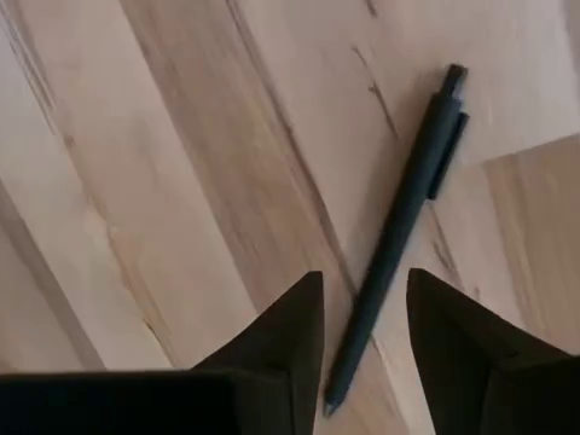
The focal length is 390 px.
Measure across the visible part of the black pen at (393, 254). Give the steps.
True size ~ 14.3 cm
Edge pixels: (336, 408), (464, 68)
Apparent size = sqrt((464 - 336)**2 + (408 - 68)**2) = 363 px
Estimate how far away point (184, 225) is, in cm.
16.1
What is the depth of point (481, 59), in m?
0.12
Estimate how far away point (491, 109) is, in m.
0.13
